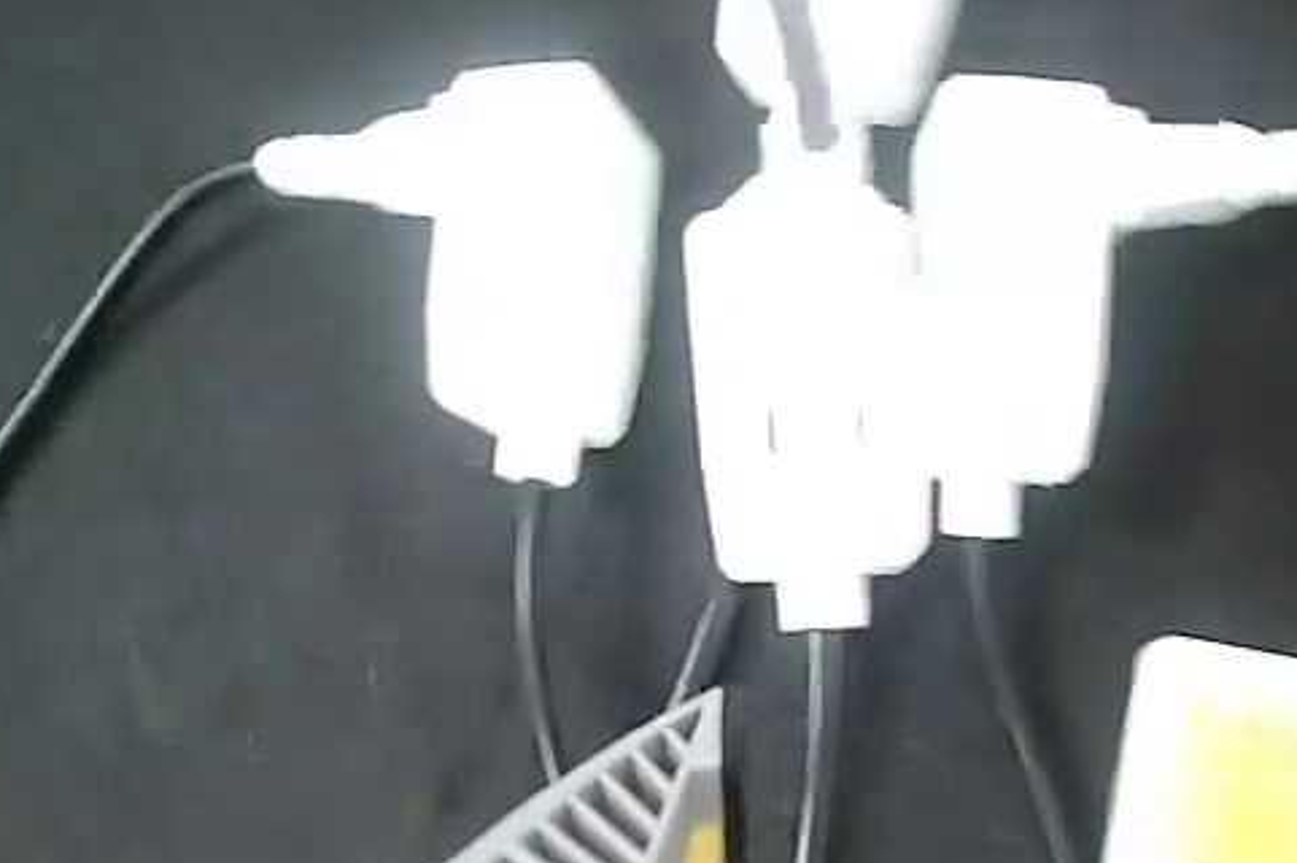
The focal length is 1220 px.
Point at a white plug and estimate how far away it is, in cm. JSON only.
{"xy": [527, 163], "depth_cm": 16.6}
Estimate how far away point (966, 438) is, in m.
0.157
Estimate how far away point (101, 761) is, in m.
0.196
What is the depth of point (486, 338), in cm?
16.6
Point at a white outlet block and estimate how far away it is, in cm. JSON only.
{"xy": [1187, 678], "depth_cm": 14.3}
